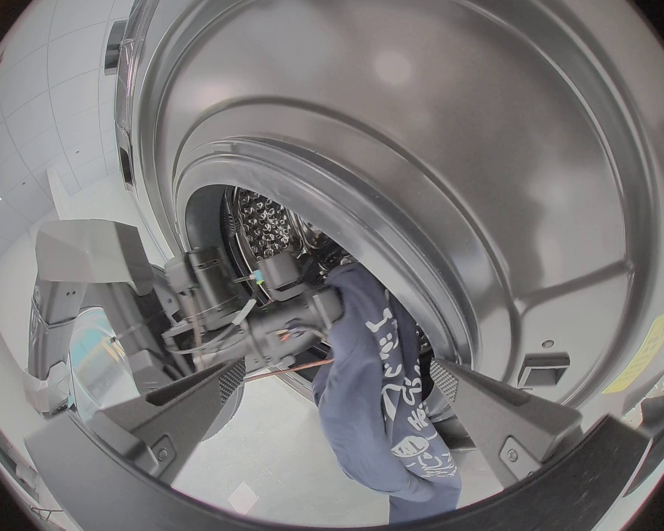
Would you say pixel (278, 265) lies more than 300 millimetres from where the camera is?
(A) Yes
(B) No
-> B
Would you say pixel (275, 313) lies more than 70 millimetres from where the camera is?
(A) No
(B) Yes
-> B
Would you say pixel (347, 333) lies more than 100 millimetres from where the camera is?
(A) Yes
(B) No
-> A
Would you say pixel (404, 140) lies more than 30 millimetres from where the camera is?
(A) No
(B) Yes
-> B
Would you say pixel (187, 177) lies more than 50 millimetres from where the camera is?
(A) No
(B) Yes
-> B
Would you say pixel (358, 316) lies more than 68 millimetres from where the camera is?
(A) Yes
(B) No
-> A
